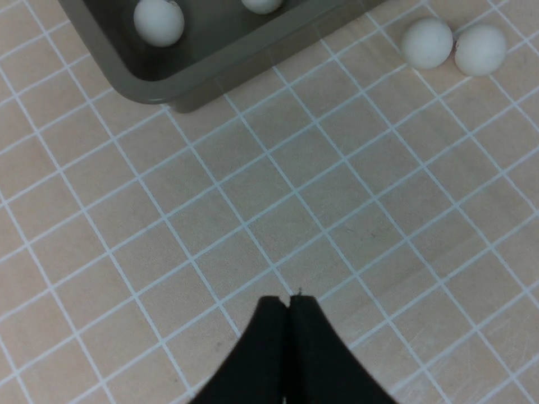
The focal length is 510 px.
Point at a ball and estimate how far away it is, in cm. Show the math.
Location: (427, 40)
Opposite edges: (401, 43), (452, 43)
Size in the image = 452 − 401 = 51 px
Real size ≈ 3.9 cm
Depth = focal length × real size ÷ size in the image = 510 × 3.9 ÷ 51 = 39.0 cm
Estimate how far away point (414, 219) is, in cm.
38.8
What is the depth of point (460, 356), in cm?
35.9
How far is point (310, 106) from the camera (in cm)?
41.6
